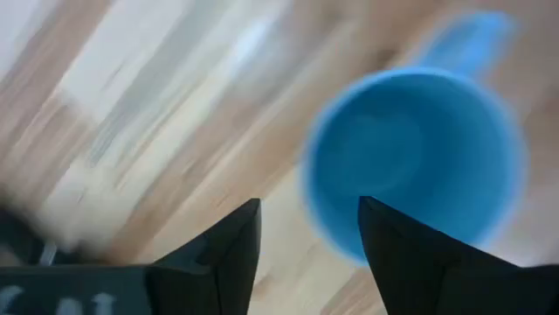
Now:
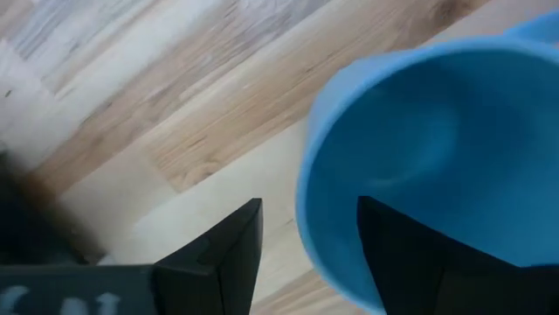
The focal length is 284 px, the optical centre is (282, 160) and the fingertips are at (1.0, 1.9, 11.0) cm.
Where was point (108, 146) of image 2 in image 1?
[159, 217]
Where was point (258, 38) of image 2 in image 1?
[255, 111]
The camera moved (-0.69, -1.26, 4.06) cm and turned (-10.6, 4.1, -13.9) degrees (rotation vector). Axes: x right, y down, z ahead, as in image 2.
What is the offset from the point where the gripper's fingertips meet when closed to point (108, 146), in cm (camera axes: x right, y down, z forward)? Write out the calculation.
Match in image 1: (159, 217)
Lens distortion: small
With the camera's turn undone = (159, 217) rotated by (10.6, -4.1, 13.9) degrees = (132, 131)
Disparity in x = 132 - 108 = 24 px
Pixels from centre = 132 - 282 = -150 px
Depth = (focal length * move right - pixels from centre * move ahead) / disparity = (284 * (-0.69) - (-150) * 4.06) / 24 = (-195.96 - (-609)) / 24 = 413.04 / 24 = 17.2 cm
Right of the camera = (x - centre x) * depth / focal length = (108 - 282) * 17.2 / 284 = -10.5 cm
Down from the camera = (y - centre y) * depth / focal length = (146 - 160) * 17.2 / 284 = -0.8 cm
Offset = (right, down, depth) - fingertips = (-10.5, -0.8, 17.2) - (1.0, 1.9, 11.0) = (-11.5, -2.7, 6.2) cm
Is that point where the fingertips would close? no
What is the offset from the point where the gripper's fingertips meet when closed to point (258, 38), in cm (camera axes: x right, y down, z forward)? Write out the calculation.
Match in image 1: (255, 111)
Lens distortion: small
With the camera's turn undone = (255, 111) rotated by (10.6, -4.1, 13.9) degrees = (252, 46)
Disparity in y = 46 - 38 = 8 px, too small to triangulate
Depth by eye: about 15.2 cm
Right of the camera = (x - centre x) * depth / focal length = (258 - 282) * 15.2 / 284 = -1.3 cm
Down from the camera = (y - centre y) * depth / focal length = (38 - 160) * 15.2 / 284 = -6.5 cm
Offset = (right, down, depth) - fingertips = (-1.3, -6.5, 15.2) - (1.0, 1.9, 11.0) = (-2.3, -8.4, 4.2) cm
Is that point where the fingertips would close? no
